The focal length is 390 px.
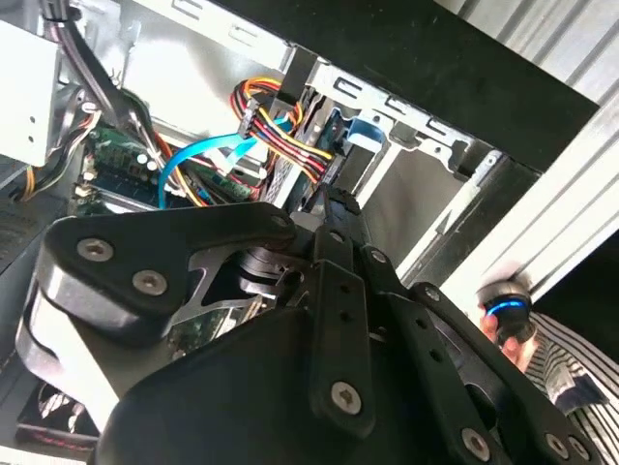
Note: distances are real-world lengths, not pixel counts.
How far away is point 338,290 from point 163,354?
0.04 metres

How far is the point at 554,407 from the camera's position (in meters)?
0.09

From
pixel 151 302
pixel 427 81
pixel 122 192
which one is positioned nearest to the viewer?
pixel 151 302

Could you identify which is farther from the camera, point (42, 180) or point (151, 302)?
point (42, 180)

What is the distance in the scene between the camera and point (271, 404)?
2.52 inches

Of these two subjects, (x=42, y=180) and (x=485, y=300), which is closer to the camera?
(x=42, y=180)

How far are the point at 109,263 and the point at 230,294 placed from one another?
0.04m

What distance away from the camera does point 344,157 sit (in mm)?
193

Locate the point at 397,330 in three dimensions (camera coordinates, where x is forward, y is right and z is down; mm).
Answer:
(92, 22, 24)

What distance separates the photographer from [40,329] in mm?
71

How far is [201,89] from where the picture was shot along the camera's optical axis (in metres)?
0.32

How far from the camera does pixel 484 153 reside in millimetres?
181

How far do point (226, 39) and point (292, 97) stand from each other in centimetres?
3.4

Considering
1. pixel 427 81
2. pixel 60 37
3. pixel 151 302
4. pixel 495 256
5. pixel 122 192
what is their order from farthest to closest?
pixel 495 256 → pixel 122 192 → pixel 60 37 → pixel 427 81 → pixel 151 302

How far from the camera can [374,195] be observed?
0.35 metres

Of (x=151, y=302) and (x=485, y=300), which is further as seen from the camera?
(x=485, y=300)

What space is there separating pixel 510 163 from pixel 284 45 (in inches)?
4.58

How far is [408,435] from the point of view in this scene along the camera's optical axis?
7.0cm

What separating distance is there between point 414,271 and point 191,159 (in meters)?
0.19

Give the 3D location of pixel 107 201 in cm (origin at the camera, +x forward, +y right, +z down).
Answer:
(34.7, -18.2, -2.7)

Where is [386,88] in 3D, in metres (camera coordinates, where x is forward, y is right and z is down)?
(0.156, 0.032, -0.058)

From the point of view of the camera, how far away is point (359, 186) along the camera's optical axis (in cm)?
20.7

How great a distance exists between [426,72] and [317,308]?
11.6 centimetres
